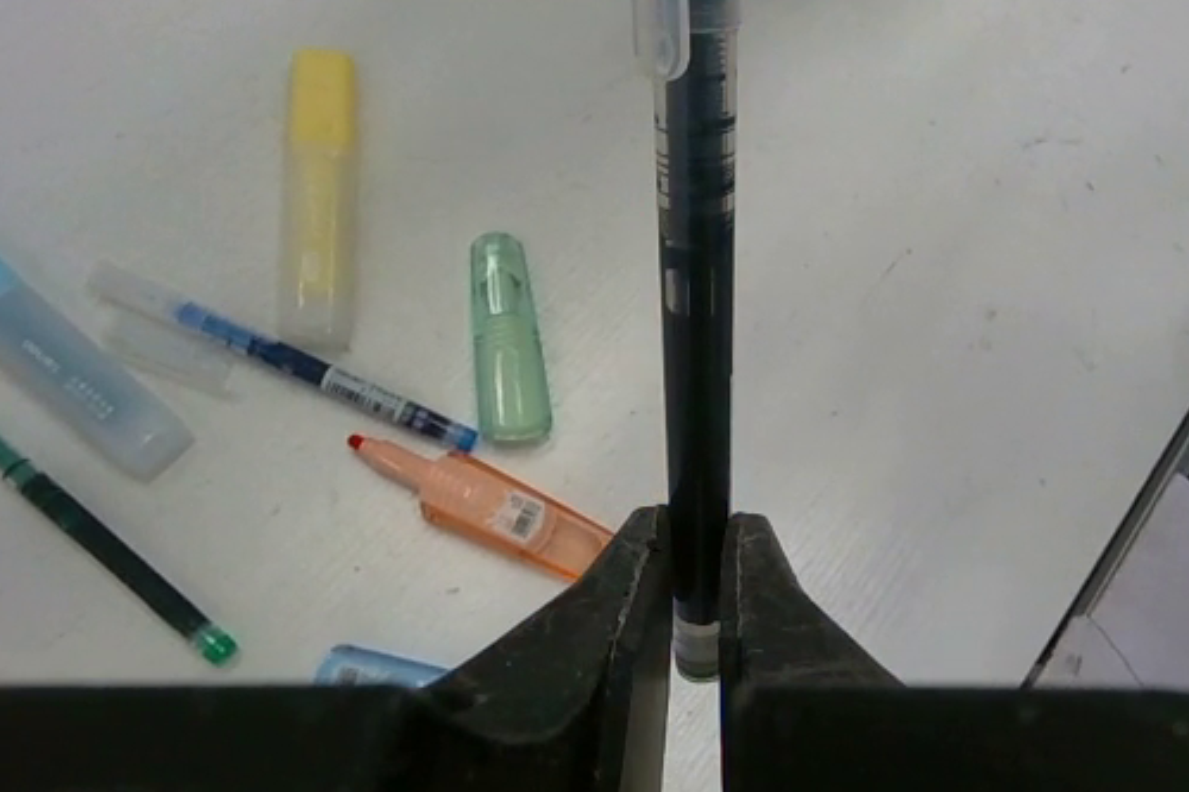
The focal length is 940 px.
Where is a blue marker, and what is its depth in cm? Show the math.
Location: (122, 288)
Opposite edges: (94, 275), (476, 441)
Size in pixels = sqrt((476 - 94)^2 + (441 - 275)^2) = 417 px
Physical size ≈ 14.7 cm
Distance from the camera = focal length * physical size / size in pixels = 940 * 14.7 / 417 = 33.1 cm
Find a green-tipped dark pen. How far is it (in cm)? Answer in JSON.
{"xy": [58, 505], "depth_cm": 30.4}
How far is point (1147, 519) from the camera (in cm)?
42.9
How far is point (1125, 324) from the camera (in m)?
0.458
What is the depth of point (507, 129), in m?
0.391
